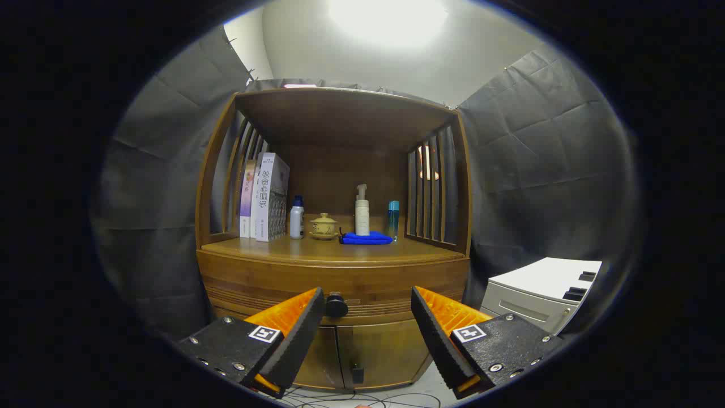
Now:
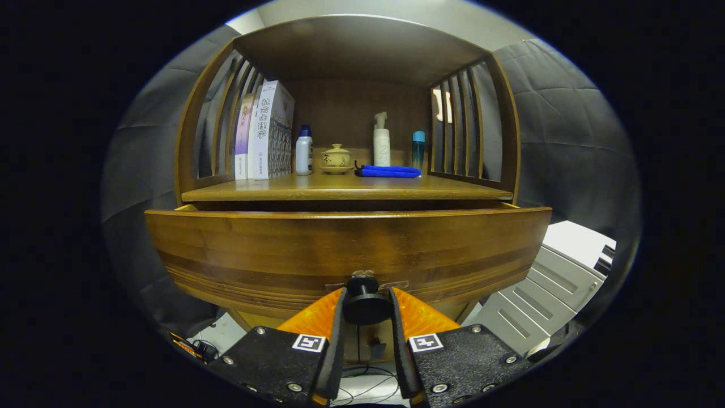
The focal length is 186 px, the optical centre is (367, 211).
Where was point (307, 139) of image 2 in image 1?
[299, 209]
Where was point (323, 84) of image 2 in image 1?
[314, 151]
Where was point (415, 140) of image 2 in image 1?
[390, 209]
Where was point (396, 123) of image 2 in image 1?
[378, 187]
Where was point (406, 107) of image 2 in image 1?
[385, 173]
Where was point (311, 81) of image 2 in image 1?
[304, 148]
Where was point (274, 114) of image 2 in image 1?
[273, 185]
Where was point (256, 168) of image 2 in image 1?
[258, 232]
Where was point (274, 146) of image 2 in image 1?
[272, 214]
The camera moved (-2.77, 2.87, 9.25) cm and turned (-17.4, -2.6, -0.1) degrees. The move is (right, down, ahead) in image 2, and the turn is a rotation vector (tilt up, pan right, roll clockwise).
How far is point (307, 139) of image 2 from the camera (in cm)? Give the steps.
Same point in image 1: (299, 209)
Lens distortion: too large to triangulate
Depth by eye ≈ 37.2 cm
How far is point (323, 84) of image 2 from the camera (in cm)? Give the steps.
Same point in image 1: (314, 151)
Lens distortion: too large to triangulate
Depth by eye ≈ 42.6 cm
